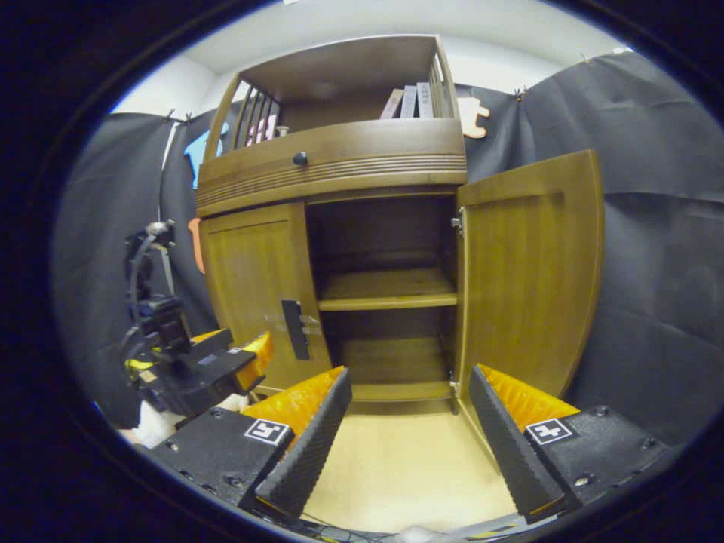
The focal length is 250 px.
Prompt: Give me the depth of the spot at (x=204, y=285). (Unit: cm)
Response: Around 89.9 cm.

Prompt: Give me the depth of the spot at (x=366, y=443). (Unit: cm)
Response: Around 44.4 cm.

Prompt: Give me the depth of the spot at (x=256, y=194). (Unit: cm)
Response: Around 40.6 cm.

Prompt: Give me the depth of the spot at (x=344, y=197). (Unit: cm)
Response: Around 39.4 cm.

